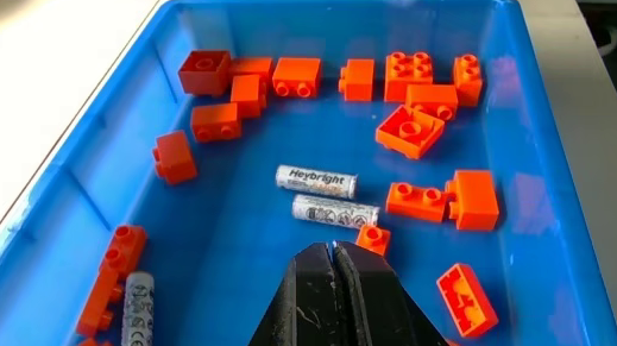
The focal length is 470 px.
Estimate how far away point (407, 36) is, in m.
0.31
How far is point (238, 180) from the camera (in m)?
0.28
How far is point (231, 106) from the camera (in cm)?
30.3
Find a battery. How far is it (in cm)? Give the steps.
Pixel: (300, 178)
Edges: (275, 175), (355, 187)
Size in the image = √((355 − 275)² + (187 − 175)²) = 81 px
Physical size ≈ 4.5 cm
Distance = focal length × physical size / size in the image = 470 × 4.5 / 81 = 26.1 cm
